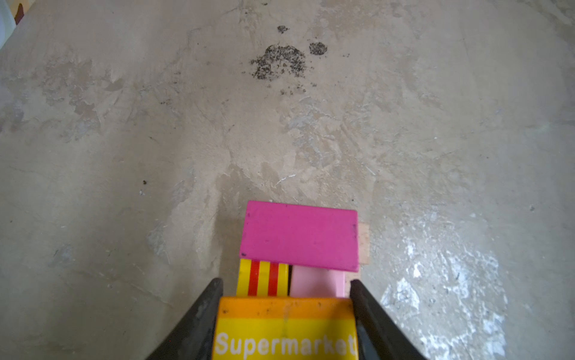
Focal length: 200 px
Which is farther away in this picture, the spot at pixel <438, 97> or the spot at pixel <116, 293>?
Answer:
The spot at pixel <438, 97> sits farther back.
I need to know: is the spot at pixel <167, 298> nearer the camera than the spot at pixel <223, 61> is?
Answer:
yes
Please estimate how far the spot at pixel <191, 193> lies from the spot at pixel <438, 97>.
Answer:
About 0.231 metres.
How distant is the spot at pixel <464, 45> from the spot at pixel <89, 236>?
Answer:
approx 0.377 metres
How far apart, point to point, are the spot at pixel <167, 298> and the spot at pixel <116, 293>?
Answer:
About 0.037 metres apart.
I'd like to know how much farther the spot at pixel <464, 45> is than the spot at pixel <89, 236> from where the camera is.
Answer:
Something like 0.050 metres.
Camera distance of the spot at pixel <191, 193>?
Answer:
0.163 metres, roughly.
